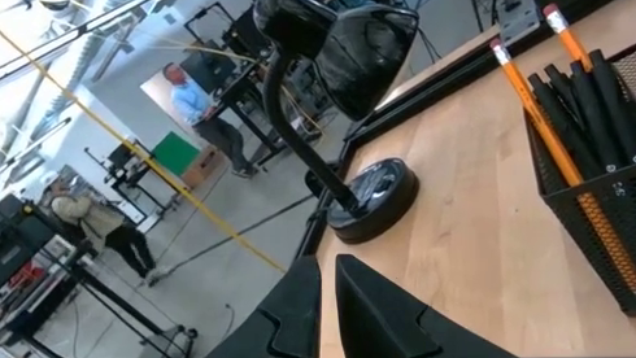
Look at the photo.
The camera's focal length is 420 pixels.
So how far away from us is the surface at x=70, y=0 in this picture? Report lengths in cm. ~400.2 cm.
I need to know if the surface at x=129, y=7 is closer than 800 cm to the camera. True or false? True.
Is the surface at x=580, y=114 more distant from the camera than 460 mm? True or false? False.
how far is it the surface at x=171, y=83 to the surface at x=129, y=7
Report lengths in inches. ~36.7 in.
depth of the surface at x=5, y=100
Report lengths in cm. ~363.7 cm.
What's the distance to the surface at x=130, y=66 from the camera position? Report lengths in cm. ~430.2 cm.
